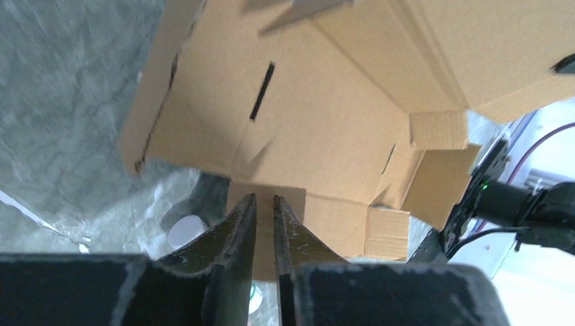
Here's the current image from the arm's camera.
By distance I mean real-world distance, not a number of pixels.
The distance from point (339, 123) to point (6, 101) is seventeen centimetres.
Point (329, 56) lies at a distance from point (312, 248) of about thirteen centimetres.
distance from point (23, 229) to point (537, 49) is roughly twenty-eight centimetres
